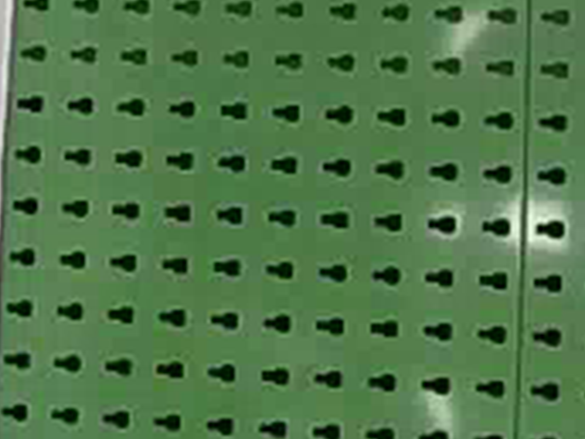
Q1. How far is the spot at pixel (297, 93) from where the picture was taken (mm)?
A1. It's roughly 704 millimeters from the lens.

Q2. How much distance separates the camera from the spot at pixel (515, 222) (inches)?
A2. Somewhere near 28.1 inches.

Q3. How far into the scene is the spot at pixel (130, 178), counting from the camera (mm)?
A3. 699 millimeters.

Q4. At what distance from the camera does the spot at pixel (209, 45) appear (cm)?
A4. 70.1 centimeters or so.

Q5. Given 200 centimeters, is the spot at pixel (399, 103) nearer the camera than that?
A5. yes

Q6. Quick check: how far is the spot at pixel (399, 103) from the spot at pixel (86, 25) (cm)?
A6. That's roughly 31.3 centimeters.

